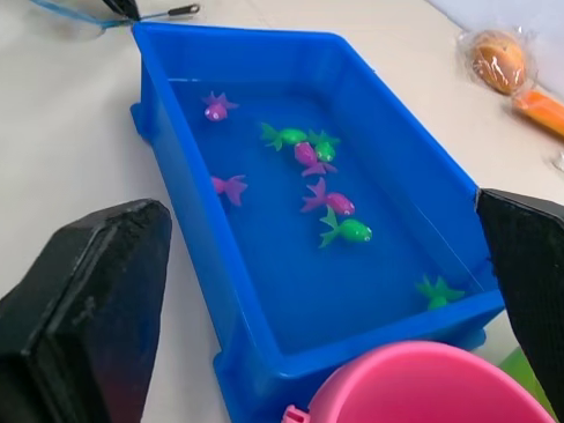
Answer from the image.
- Let me know the depth of the spot at pixel (79, 7).
A) 27.8 centimetres B) 79.1 centimetres C) 133.3 centimetres D) 46.9 centimetres
- D
- Tell me the distance from the viewpoint to the spot at pixel (503, 108).
A) 22.1 centimetres B) 35.5 centimetres C) 91.3 centimetres D) 56.9 centimetres
- D
- Relative to the camera, is the spot at pixel (262, 134) farther off than the spot at pixel (124, 15)?
A) Yes B) No
- B
